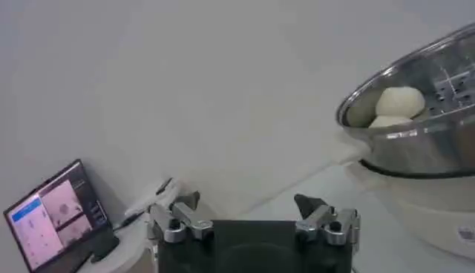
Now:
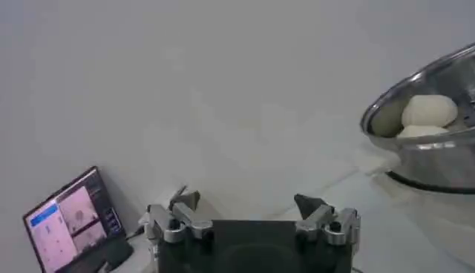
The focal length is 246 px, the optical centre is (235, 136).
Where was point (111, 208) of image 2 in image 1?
[96, 200]
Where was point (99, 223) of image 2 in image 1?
[84, 216]
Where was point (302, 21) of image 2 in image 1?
[284, 14]
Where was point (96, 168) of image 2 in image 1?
[79, 162]
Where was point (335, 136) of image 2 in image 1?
[317, 127]
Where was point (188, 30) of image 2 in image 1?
[171, 21]
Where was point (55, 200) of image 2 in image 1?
[38, 194]
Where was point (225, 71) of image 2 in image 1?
[209, 63]
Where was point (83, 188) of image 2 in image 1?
[67, 181]
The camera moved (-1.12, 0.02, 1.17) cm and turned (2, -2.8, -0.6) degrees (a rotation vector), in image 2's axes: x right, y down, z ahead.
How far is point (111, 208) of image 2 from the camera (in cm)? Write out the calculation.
Match in image 1: (96, 200)
Lens distortion: small
Without the rotation = (96, 200) rotated by (-2, 2.8, 0.6) degrees = (110, 206)
Disparity in y = 206 − 208 = -2 px, too small to triangulate
Estimated depth ≈ 77.8 cm
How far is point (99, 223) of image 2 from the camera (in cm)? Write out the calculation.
Match in image 1: (84, 216)
Lens distortion: small
Without the rotation = (84, 216) rotated by (-2, 2.8, 0.6) degrees = (98, 222)
Disparity in x = 98 − 99 = -1 px, too small to triangulate
Estimated depth ≈ 79.0 cm
